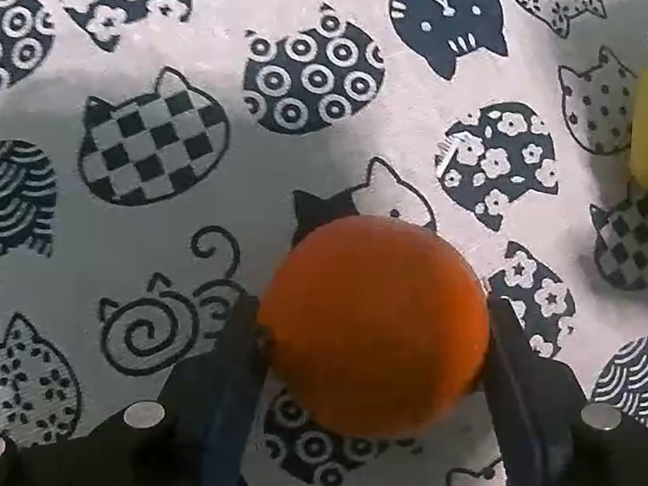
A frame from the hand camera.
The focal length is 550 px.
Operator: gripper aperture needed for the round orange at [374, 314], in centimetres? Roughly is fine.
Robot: Roughly 4 centimetres.
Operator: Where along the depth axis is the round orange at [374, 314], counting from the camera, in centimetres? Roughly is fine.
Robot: Roughly 9 centimetres.
